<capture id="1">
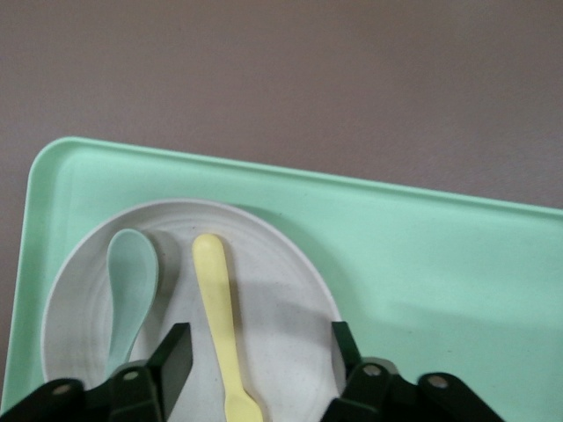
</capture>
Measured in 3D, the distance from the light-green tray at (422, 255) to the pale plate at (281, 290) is ninety-one millimetres.
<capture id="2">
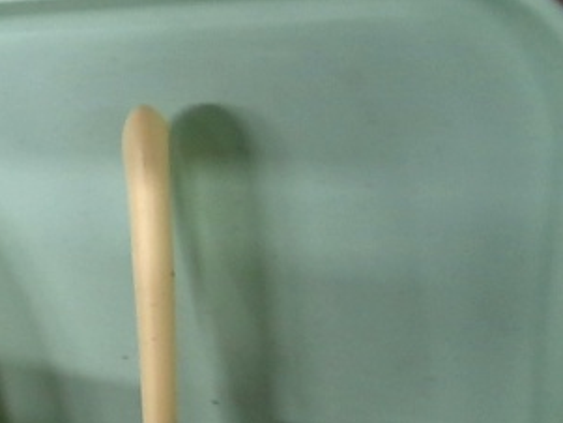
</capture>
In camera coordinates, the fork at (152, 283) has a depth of one hundred forty-five millimetres.
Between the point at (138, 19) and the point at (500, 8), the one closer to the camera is the point at (500, 8).
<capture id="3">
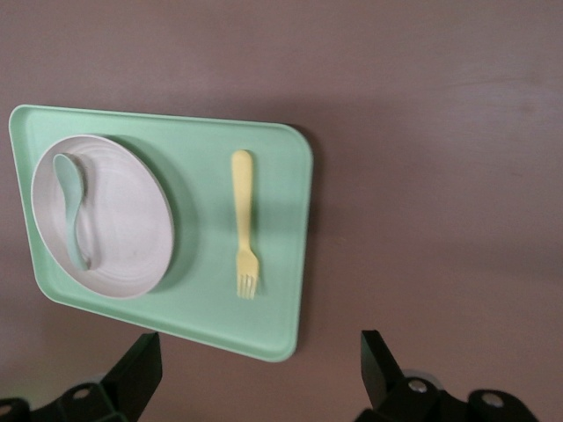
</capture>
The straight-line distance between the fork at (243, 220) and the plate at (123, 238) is one hundred sixty-four millimetres.
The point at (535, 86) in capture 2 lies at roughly one hundred twenty-nine millimetres from the camera.
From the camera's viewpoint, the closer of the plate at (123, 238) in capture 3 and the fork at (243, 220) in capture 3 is the fork.
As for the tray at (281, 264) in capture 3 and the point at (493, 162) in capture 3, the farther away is the tray at (281, 264) in capture 3.
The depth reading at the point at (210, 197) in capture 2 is one hundred fifty-nine millimetres.
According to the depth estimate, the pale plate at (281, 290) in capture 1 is two hundred twenty-one millimetres from the camera.
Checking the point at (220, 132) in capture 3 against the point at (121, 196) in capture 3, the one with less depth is the point at (220, 132) in capture 3.
